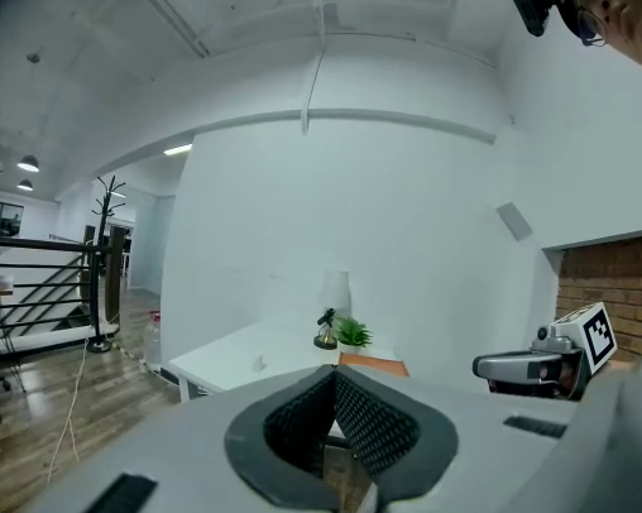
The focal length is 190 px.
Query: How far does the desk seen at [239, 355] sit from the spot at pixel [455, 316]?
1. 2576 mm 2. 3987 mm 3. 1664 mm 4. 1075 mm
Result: 4
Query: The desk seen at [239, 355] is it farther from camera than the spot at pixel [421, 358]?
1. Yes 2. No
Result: 2
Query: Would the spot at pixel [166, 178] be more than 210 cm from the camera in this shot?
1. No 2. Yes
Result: 2
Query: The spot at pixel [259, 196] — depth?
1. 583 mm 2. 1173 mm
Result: 2
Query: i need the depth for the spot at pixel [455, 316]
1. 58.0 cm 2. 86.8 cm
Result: 2
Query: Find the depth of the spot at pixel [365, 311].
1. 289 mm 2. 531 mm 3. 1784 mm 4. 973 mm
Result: 4
